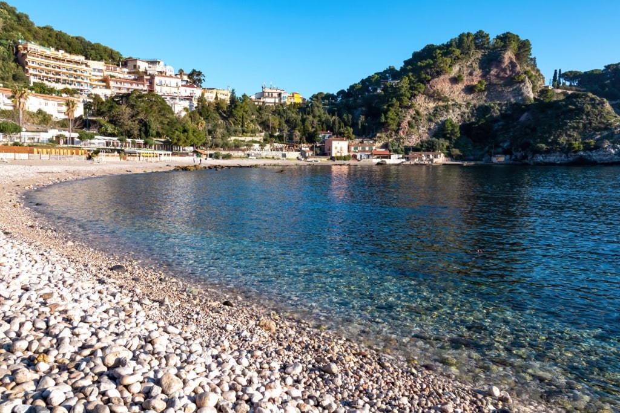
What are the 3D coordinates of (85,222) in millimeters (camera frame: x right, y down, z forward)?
(-12604, 918, 20891)

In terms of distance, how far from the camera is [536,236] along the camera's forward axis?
1961 cm

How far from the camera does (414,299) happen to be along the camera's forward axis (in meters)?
10.9

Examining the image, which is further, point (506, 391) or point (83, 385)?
point (506, 391)

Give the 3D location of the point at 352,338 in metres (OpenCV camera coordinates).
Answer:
(0.98, 3.03, 8.53)

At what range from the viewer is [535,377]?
715 centimetres

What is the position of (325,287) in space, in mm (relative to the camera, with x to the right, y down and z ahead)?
(491, 2583, 11836)

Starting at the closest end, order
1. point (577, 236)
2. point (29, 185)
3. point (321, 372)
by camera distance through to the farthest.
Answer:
point (321, 372), point (577, 236), point (29, 185)

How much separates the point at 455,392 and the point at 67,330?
6.95 metres

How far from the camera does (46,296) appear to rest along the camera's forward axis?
8.42 meters

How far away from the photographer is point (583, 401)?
21.3ft

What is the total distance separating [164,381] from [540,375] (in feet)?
22.5

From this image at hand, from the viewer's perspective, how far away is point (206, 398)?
4.91 m

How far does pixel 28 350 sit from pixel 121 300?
3162mm

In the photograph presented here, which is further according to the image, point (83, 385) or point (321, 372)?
point (321, 372)

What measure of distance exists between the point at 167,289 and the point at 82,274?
270 cm

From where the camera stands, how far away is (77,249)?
1505 centimetres

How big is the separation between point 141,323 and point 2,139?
259 feet

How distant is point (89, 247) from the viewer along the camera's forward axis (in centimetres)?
1577

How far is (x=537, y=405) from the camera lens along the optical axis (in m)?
6.33

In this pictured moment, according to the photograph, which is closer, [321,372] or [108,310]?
[321,372]

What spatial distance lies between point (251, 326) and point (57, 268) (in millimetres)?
7167

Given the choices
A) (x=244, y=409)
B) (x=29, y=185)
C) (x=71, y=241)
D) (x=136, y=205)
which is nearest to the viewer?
(x=244, y=409)
